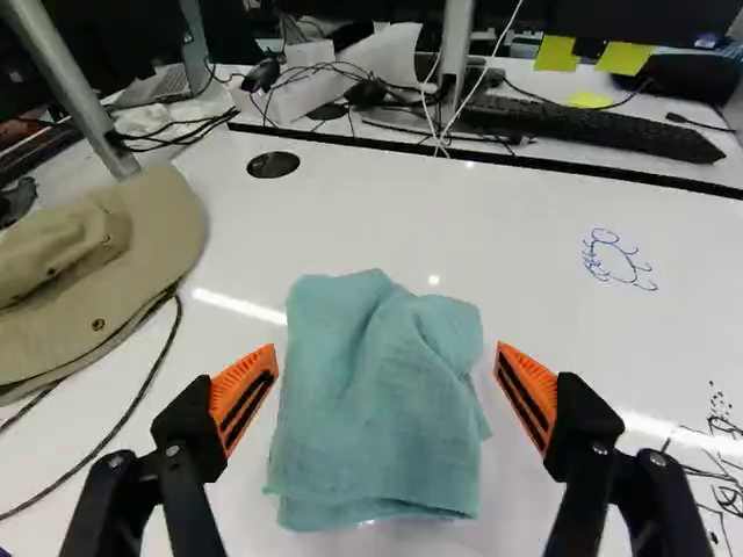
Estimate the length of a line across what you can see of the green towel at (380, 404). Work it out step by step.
Real size ≈ 15.8 cm
Endpoints: (280, 393), (485, 417)
Size in pixels = √((485 − 280)² + (417 − 393)²) = 206 px
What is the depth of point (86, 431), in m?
0.22
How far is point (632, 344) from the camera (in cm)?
25.9
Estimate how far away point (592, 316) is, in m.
0.28
